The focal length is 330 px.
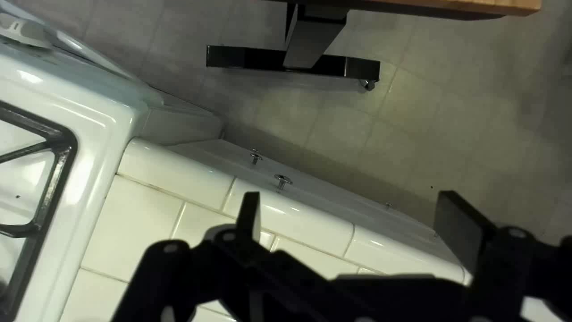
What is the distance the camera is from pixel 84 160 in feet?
1.184

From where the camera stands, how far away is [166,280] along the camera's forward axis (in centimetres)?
9.3

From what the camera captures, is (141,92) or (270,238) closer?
(270,238)

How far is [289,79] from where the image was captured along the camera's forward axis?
1.060 metres

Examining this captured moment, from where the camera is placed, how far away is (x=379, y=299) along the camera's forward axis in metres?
0.087

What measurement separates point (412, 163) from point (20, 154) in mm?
1043

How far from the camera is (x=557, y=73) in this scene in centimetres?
111.9

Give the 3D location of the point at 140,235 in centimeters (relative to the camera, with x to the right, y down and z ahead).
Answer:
(-16.8, 8.2, 37.3)

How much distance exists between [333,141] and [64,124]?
2.732 ft

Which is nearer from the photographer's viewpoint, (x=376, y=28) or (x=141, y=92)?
(x=141, y=92)

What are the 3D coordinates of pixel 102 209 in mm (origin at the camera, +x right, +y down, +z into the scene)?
(-208, 52, 367)

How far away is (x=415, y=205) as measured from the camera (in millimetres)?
1130

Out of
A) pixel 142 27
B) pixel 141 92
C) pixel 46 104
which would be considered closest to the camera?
pixel 46 104

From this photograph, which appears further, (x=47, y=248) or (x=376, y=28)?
(x=376, y=28)

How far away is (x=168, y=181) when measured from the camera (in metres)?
0.372

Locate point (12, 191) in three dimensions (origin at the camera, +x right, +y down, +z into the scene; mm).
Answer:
(-309, 32, 367)

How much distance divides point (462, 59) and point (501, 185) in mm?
458

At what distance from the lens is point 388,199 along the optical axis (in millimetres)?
1121

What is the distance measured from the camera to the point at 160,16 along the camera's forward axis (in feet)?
3.336

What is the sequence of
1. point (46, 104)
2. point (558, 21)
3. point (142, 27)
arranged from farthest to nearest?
point (558, 21), point (142, 27), point (46, 104)

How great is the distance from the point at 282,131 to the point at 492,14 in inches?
29.03

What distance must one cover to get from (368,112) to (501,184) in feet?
1.777

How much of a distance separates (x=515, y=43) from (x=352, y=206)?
0.964 m
